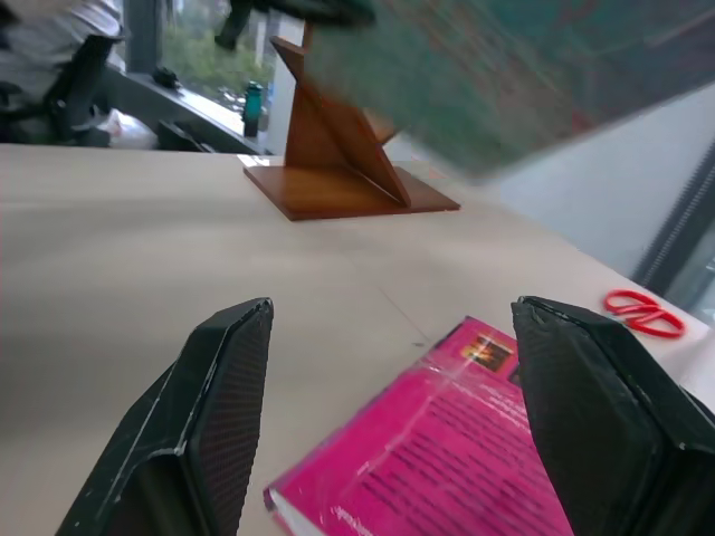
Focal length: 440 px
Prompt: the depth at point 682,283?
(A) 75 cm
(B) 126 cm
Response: A

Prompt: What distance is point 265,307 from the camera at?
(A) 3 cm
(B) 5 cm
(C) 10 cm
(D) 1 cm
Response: C

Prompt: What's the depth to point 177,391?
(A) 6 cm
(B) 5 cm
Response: A

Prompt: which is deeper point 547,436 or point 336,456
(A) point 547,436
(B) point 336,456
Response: B

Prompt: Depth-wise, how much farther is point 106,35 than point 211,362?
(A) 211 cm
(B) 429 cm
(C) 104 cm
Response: C

